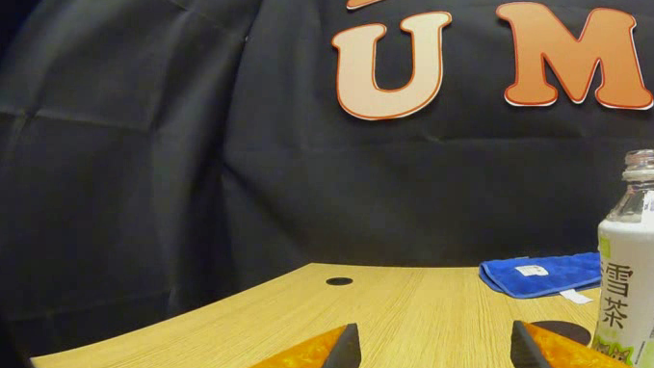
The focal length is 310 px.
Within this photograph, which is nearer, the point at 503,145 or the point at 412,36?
the point at 503,145

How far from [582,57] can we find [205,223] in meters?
1.189

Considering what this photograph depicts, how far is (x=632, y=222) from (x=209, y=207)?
1.026 meters

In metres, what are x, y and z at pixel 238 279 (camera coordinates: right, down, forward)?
(-0.319, 0.349, 0.973)

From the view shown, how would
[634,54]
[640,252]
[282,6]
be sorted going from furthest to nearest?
[282,6] → [634,54] → [640,252]

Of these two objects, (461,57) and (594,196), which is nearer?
(594,196)

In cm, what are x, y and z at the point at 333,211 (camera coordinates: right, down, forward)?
(1.6, 8.0, 80.0)

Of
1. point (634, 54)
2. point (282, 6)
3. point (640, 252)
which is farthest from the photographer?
point (282, 6)

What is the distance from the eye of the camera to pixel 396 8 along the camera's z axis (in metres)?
0.754

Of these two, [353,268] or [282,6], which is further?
[282,6]

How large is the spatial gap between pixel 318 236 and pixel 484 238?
0.432 meters

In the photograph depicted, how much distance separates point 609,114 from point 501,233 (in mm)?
432

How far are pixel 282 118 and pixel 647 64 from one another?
1036 mm

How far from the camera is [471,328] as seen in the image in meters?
0.325

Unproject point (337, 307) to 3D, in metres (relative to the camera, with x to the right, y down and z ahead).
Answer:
(0.006, 0.218, 0.451)

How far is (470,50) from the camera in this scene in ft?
2.066

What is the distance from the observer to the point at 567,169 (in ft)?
1.749

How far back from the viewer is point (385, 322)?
1.247 ft

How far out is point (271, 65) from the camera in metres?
0.940

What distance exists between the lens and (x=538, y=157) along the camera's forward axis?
565 mm

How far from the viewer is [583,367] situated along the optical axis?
6.5 centimetres

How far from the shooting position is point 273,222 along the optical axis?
2.941ft

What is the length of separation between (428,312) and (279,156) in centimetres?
63.8
